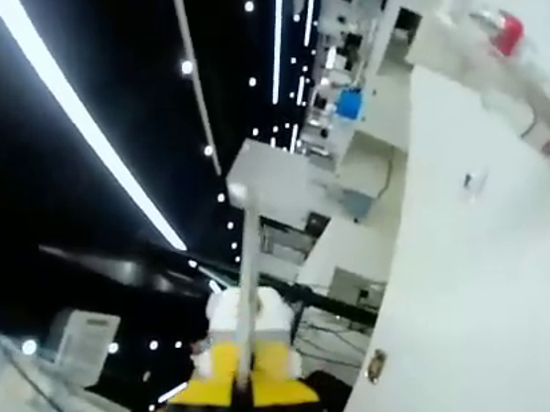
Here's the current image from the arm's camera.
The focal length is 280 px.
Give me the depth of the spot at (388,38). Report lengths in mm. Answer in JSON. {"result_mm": 1987}
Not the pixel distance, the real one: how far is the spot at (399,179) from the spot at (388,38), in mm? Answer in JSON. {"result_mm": 1665}
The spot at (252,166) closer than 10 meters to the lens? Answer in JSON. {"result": true}
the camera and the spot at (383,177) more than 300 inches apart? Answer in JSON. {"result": false}
